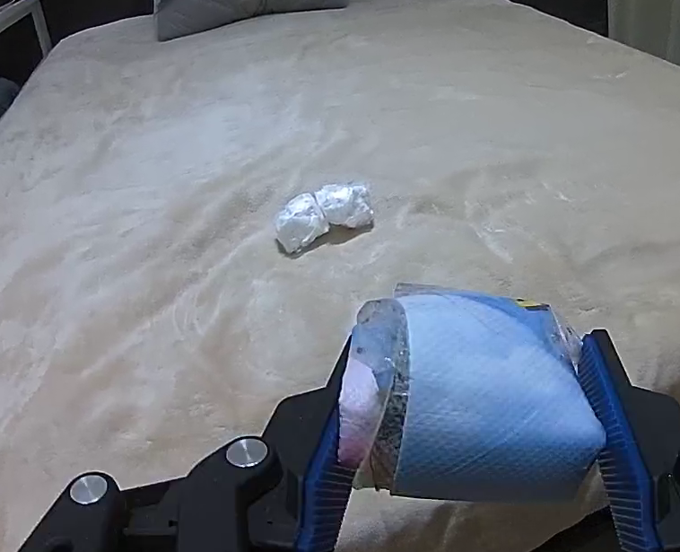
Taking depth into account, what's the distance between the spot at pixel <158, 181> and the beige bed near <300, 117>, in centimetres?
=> 25.1 centimetres.
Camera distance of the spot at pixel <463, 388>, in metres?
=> 0.087 metres.
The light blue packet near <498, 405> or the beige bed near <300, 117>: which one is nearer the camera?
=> The light blue packet.
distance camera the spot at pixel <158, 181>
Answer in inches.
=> 29.0 inches.
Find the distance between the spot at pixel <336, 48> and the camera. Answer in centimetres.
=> 116.9 centimetres.
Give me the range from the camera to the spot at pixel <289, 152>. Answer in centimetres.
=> 74.6 centimetres.
